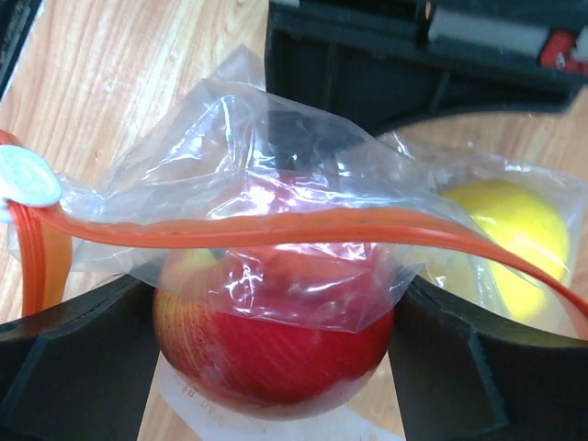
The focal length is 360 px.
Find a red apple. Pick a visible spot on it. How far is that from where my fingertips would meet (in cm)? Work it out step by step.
Where the fingertips would meet: pixel (275, 265), depth ≈ 14.9 cm
Red apple: pixel (268, 367), depth ≈ 9.4 cm
Forward = object depth - fingertip depth = 9.4 - 14.9 = -5.5 cm
Right of the fingertips ≈ 0.0 cm
Down from the fingertips ≈ 2.0 cm
Distance = √(forward² + right² + down²) = √((-5.5)² + 0.0² + 2.0²) = 5.9 cm
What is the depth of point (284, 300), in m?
0.097
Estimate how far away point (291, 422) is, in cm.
19.5
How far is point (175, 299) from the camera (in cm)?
10.3
